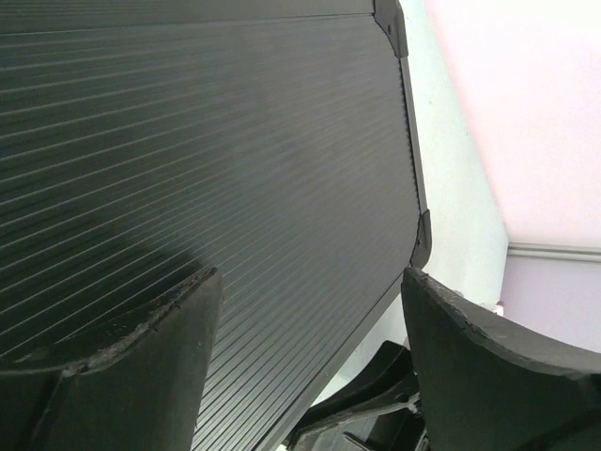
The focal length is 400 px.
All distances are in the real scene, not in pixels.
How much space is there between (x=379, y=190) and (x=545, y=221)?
0.81m

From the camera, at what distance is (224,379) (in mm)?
162

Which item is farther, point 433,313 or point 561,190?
point 561,190

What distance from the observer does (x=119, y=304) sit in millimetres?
122

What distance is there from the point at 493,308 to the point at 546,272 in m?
0.19

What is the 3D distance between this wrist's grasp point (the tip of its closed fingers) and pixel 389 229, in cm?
13.7

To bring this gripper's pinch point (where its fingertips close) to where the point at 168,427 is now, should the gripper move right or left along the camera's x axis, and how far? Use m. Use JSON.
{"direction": "left", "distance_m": 0.035}

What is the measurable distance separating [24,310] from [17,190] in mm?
30

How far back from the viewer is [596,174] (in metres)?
0.71

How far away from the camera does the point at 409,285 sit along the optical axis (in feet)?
0.43

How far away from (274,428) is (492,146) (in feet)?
2.31

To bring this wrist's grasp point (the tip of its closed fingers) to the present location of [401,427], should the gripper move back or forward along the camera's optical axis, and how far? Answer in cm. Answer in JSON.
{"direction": "forward", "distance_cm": 12.0}

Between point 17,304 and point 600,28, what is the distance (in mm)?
646

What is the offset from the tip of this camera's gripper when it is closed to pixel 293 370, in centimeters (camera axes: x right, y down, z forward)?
(-0.6, 5.3, 4.8)

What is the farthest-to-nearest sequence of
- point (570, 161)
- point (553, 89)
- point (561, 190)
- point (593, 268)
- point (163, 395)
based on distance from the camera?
point (593, 268)
point (561, 190)
point (570, 161)
point (553, 89)
point (163, 395)

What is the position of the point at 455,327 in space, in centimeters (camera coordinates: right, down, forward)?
(3.5, 2.3, 9.0)

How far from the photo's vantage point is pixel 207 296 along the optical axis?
132 millimetres

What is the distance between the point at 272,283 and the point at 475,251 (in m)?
0.68

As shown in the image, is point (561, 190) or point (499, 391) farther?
point (561, 190)

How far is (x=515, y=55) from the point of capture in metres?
0.56

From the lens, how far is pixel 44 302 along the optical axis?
10.6 centimetres

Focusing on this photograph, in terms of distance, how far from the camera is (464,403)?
0.282 ft

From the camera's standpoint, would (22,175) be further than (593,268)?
No

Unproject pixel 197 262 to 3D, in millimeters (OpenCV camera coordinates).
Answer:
(-37, 13, 147)

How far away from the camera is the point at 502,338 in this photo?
0.08 meters

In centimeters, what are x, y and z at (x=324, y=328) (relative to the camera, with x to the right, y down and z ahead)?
(1.3, 5.5, 21.6)

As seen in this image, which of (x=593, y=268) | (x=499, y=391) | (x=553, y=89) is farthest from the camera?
(x=593, y=268)
